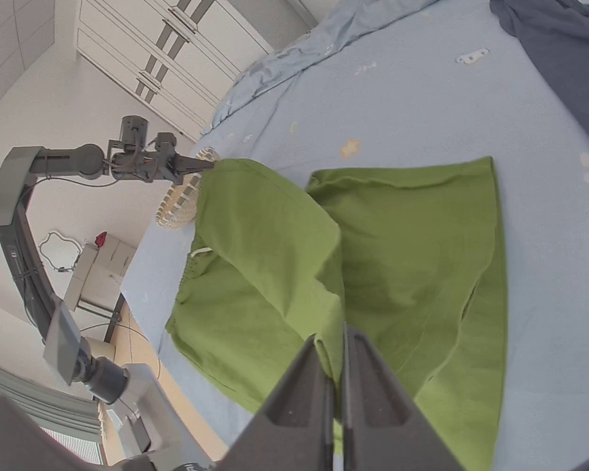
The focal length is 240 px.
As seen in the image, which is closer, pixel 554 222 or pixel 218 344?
pixel 554 222

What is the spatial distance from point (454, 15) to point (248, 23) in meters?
1.22

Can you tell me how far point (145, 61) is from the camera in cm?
150.8

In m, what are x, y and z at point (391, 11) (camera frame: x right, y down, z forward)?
(0.232, -0.575, 0.437)

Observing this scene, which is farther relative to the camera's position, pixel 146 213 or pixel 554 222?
pixel 146 213

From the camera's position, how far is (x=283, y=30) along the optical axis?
1.22 m

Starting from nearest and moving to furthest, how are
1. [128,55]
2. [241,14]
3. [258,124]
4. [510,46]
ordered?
[510,46] → [258,124] → [241,14] → [128,55]

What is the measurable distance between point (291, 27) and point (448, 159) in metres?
1.66

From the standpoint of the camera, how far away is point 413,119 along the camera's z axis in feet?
0.88

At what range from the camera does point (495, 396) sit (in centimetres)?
11.1

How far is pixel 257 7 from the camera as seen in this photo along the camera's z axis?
108.3 cm

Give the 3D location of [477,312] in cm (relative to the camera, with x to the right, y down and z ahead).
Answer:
(12.8, 6.0, 14.2)

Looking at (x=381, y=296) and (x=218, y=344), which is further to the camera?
(x=218, y=344)

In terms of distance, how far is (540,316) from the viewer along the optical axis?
0.363 feet

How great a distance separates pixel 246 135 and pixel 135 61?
1.79 meters

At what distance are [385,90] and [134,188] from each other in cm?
356.0

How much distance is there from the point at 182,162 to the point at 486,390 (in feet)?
1.83

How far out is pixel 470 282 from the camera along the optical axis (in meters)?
0.15

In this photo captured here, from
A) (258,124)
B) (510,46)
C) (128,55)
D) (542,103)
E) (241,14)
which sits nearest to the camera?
(542,103)

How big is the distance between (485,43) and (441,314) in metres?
0.39

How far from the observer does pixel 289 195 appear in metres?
0.28

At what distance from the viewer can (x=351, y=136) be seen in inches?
13.50

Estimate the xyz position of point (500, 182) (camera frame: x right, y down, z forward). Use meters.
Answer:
(0.180, -0.043, 0.163)
